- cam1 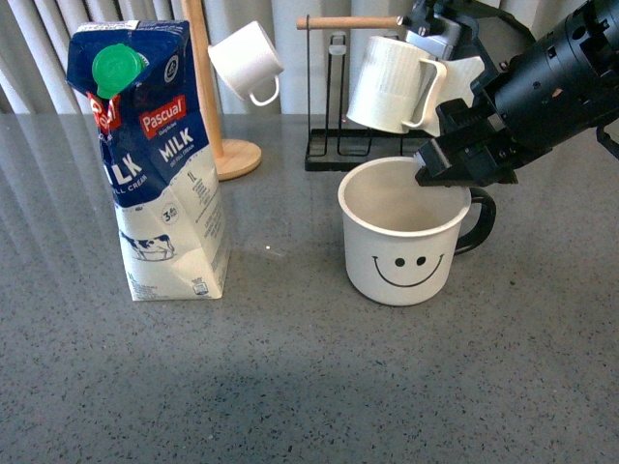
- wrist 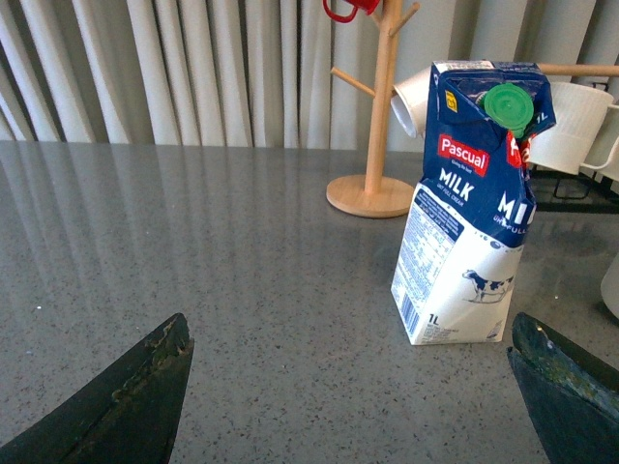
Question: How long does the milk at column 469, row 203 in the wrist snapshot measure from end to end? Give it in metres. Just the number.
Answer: 0.199

